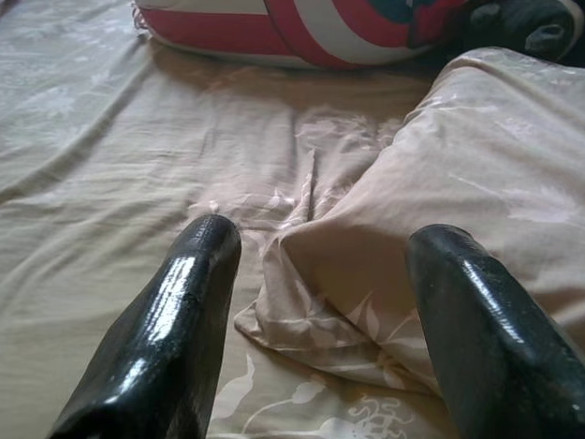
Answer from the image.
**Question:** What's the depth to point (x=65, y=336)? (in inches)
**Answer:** 12.5in

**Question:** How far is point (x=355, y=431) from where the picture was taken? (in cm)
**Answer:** 28.5cm

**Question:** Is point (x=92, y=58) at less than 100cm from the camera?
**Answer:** yep

